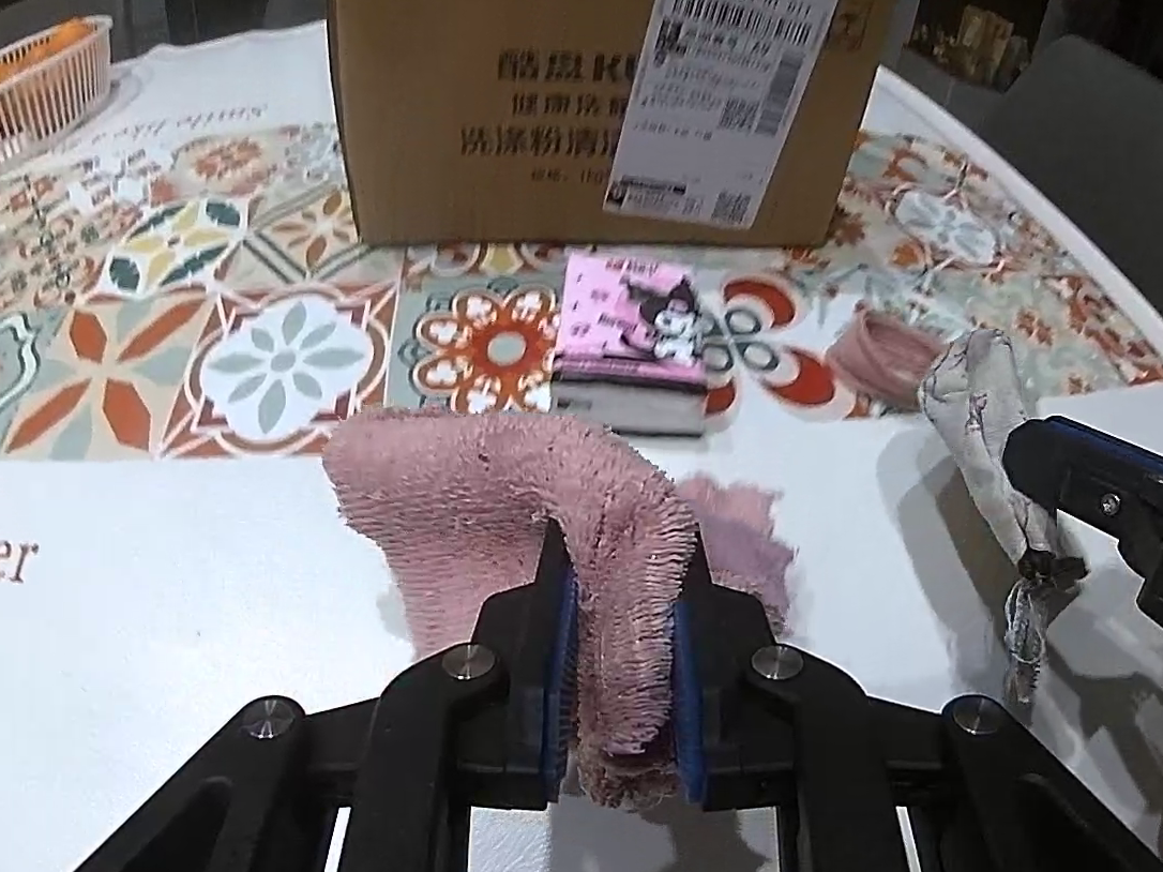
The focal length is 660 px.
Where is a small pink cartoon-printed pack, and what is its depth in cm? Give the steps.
Location: (631, 316)
Endpoints: (561, 315), (702, 325)
Apparent size = sqrt((702 - 561)**2 + (325 - 315)**2) = 141 px
Real size ~ 4.9 cm
Distance from the camera = focal length * real size / apparent size = 660 * 4.9 / 141 = 22.9 cm
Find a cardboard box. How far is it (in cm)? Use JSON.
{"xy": [488, 21], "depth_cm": 21.9}
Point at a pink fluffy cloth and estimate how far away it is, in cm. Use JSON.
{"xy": [453, 495], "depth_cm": 12.5}
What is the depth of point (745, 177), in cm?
28.5
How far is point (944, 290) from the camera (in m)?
0.32
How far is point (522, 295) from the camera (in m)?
0.27
